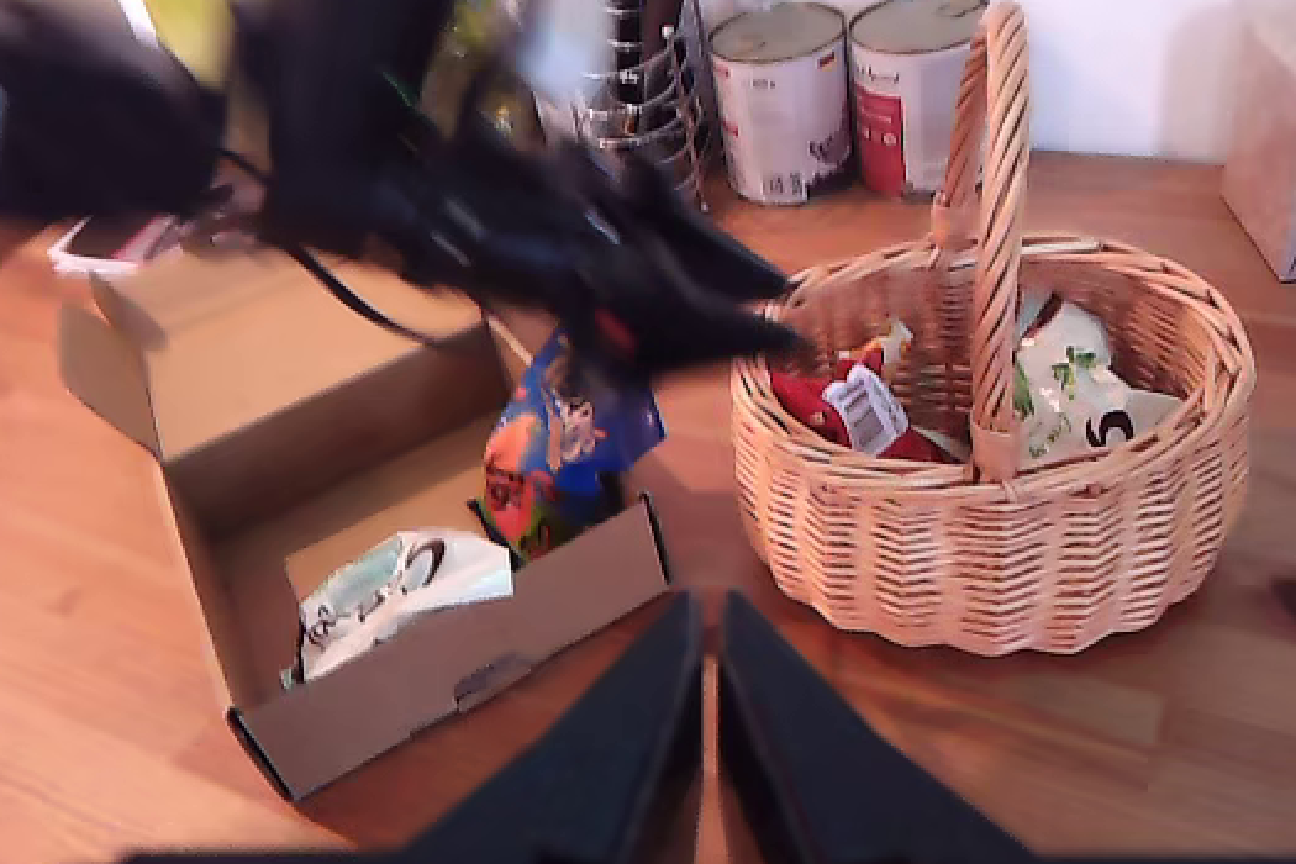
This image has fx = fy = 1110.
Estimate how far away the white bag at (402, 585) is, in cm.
48.7
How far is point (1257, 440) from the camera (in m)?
0.58
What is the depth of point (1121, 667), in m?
0.48
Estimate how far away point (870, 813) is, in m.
0.08
